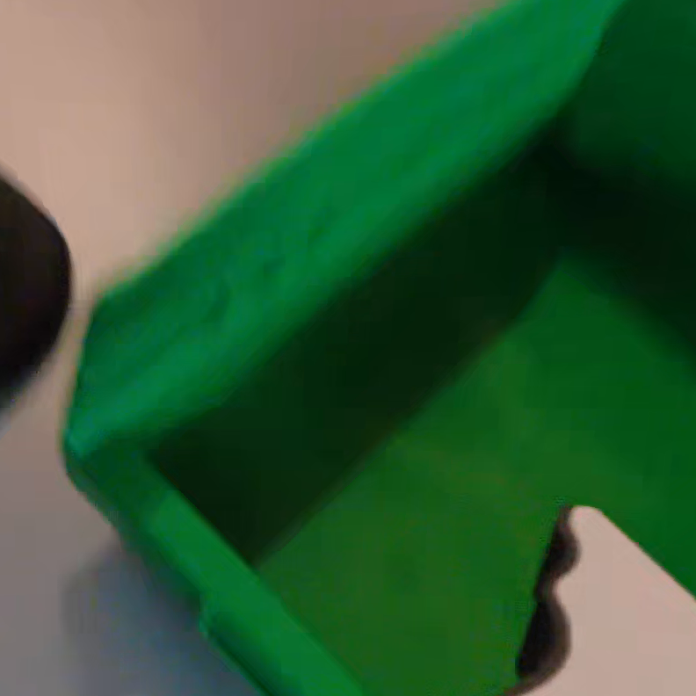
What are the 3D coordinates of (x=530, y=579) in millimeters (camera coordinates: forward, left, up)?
(279, -69, -93)

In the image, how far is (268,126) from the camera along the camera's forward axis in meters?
0.352

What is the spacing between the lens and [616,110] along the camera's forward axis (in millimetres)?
365

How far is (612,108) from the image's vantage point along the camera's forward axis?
365 mm

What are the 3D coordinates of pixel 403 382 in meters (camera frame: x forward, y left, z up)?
(0.306, -0.019, -0.019)

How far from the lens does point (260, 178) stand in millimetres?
192

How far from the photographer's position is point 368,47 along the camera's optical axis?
398 millimetres

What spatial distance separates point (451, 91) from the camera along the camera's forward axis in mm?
261

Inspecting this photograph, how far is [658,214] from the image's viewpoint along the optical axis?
372 mm

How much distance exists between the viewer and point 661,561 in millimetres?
305

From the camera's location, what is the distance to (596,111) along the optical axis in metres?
0.369

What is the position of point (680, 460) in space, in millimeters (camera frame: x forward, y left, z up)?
(335, -138, -55)
